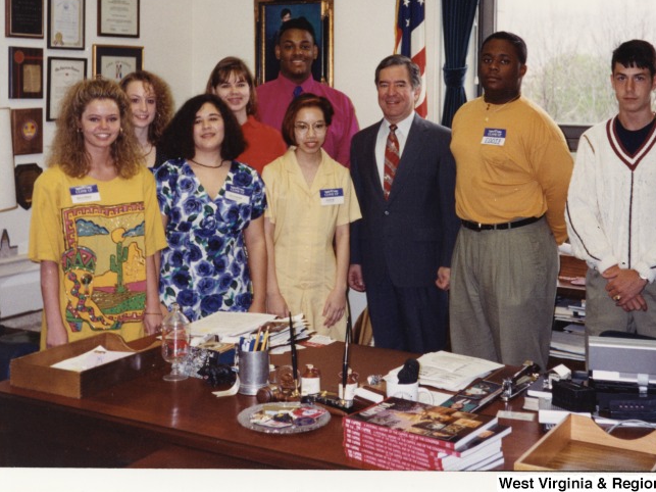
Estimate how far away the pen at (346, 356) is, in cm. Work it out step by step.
Opposite edges: (348, 319), (341, 401)
True size parallel to the image plane ≈ 23.8 cm
Size in the image = √((348 − 341)² + (401 − 319)²) = 82 px
Focal length ≈ 830 px
Distance = focal length × true size / size in the image = 830 × 23.8 / 82 = 240.9 cm
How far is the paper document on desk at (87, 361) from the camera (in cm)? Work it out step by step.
Opposite edges: (50, 367), (134, 352)
True size parallel to the image plane ≈ 27.3 cm
Size in the image = √((134 − 50)² + (367 − 352)²) = 85 px
Distance = focal length × true size / size in the image = 830 × 27.3 / 85 = 266.6 cm
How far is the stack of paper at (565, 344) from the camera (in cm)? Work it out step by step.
Opposite edges: (549, 346), (585, 346)
True size parallel to the image plane ≈ 17.3 cm
Size in the image = 585 − 549 = 36 px
Distance = focal length × true size / size in the image = 830 × 17.3 / 36 = 398.9 cm
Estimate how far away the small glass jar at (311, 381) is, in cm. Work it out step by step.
Opposite edges: (309, 363), (310, 395)
True size parallel to the image plane ≈ 9.3 cm
Size in the image = √((310 − 309)² + (395 − 363)²) = 32 px
Distance = focal length × true size / size in the image = 830 × 9.3 / 32 = 241.2 cm
